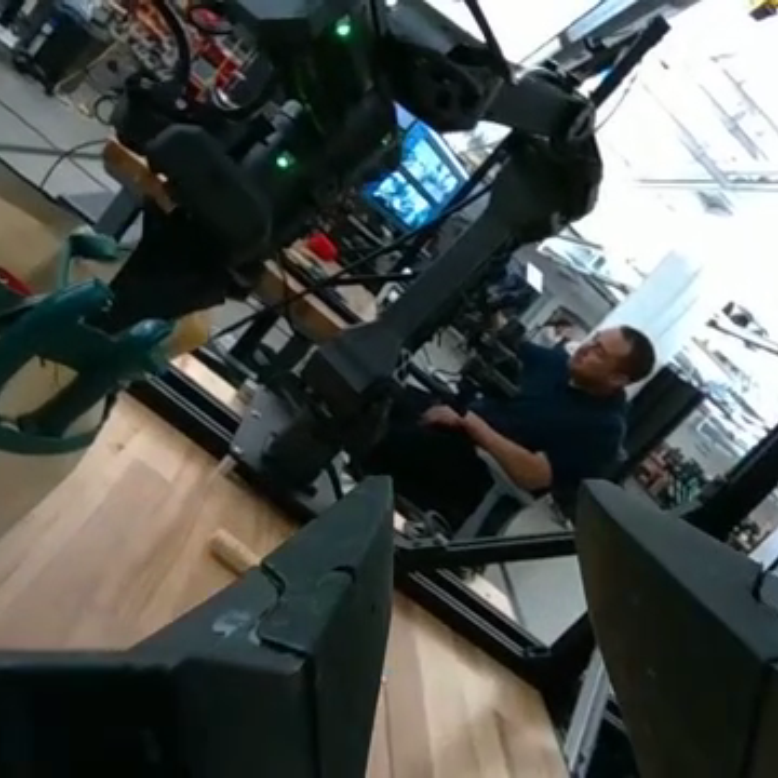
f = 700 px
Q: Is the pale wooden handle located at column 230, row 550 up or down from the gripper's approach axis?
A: Down.
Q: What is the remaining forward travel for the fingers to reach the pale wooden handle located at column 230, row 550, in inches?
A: 13.8 in.
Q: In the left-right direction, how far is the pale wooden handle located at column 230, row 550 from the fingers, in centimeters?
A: Left by 15.2 cm.
